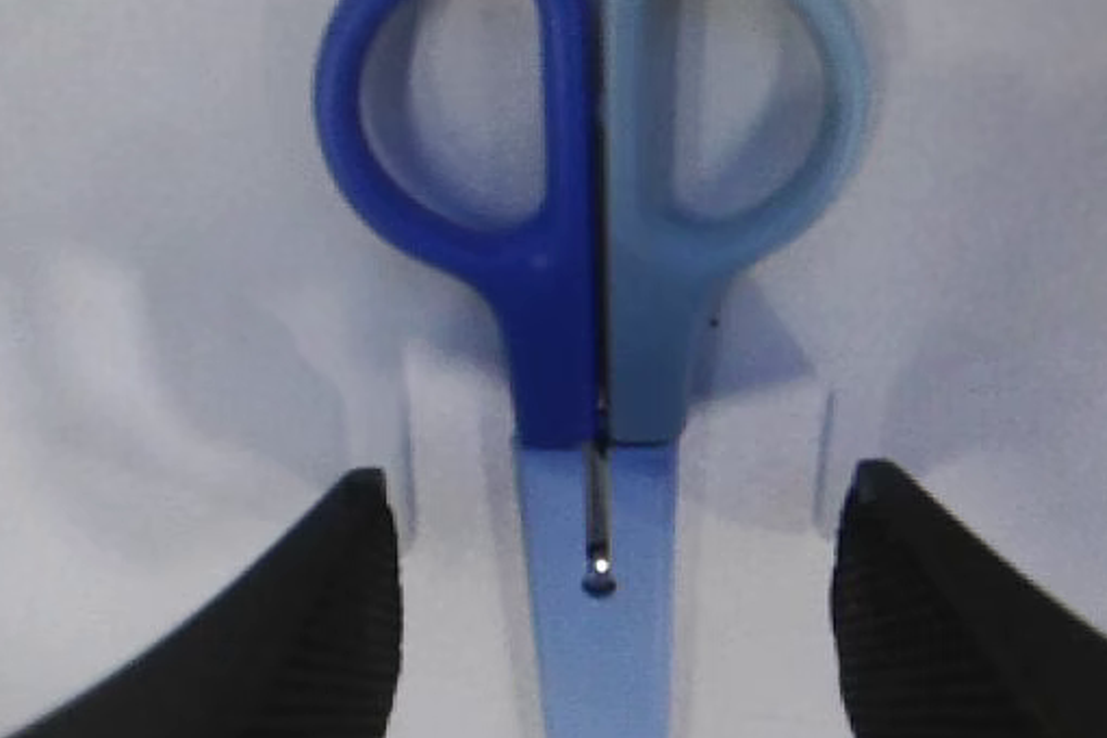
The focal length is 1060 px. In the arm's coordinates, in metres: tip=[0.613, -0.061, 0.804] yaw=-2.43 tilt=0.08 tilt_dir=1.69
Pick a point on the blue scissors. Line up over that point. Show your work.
Blue scissors: pixel (593, 268)
Where the gripper would land: (610, 494)
Gap right in the picture ~ -0.001 m
Gap up in the picture ~ 0.029 m
Picture right, in the arm's axes = (cos(yaw), sin(yaw)) = (cos(-2.43), sin(-2.43)) = (-0.757, -0.653)
Picture up, in the arm's axes = (-sin(yaw), cos(yaw)) = (0.653, -0.757)
Move = gap right * picture right + gap up * picture up = -0.001 * (-0.757, -0.653) + 0.029 * (0.653, -0.757) = (0.020, -0.021) m
Goal = tip + move = (0.613, -0.061) + (0.020, -0.021) = (0.633, -0.082) m
Distance to move = sqrt(0.020**2 + (-0.021)**2) = 0.029 m
Lined up already (within 0.02 m)? 0.029 >= 0.02, so no
